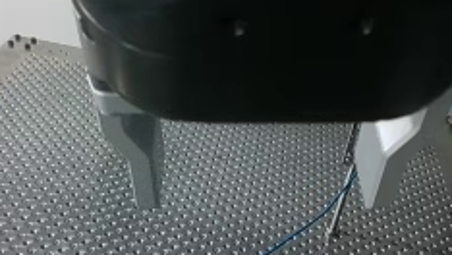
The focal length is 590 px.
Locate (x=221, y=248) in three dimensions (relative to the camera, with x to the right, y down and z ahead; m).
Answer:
(-0.006, 0.143, 0.686)

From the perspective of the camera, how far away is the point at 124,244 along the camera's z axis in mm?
668

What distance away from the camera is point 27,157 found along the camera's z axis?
0.784 metres

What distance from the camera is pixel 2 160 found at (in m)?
0.770

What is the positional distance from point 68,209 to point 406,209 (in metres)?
0.453

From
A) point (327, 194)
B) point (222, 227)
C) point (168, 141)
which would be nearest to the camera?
point (222, 227)

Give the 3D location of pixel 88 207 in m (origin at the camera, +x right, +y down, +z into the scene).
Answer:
(-0.170, 0.098, 0.713)

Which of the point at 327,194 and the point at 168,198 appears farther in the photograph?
the point at 327,194

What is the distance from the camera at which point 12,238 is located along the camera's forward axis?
649mm

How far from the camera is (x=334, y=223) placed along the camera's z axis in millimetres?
734

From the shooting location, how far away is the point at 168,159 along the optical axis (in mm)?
831

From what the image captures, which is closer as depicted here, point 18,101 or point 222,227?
point 222,227

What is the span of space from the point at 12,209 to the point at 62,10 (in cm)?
97.7

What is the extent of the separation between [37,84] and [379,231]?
584 mm

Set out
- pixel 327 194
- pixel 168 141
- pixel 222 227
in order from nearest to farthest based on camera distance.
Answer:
pixel 222 227 < pixel 327 194 < pixel 168 141

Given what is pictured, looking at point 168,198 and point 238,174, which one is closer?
point 168,198

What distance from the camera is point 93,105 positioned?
36.81 inches

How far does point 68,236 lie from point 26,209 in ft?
0.231

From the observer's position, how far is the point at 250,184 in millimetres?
808

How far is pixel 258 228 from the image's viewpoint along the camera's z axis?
727 mm

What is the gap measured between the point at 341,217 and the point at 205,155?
0.214 metres

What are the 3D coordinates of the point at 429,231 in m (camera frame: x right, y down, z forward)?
(0.270, 0.137, 0.776)

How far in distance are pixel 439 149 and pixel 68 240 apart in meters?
0.620
